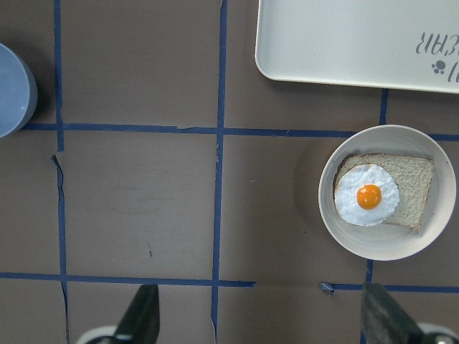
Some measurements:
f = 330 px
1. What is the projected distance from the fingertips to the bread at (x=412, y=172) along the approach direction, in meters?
0.326 meters
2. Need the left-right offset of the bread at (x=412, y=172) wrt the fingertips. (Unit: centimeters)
right: 25.0 centimeters
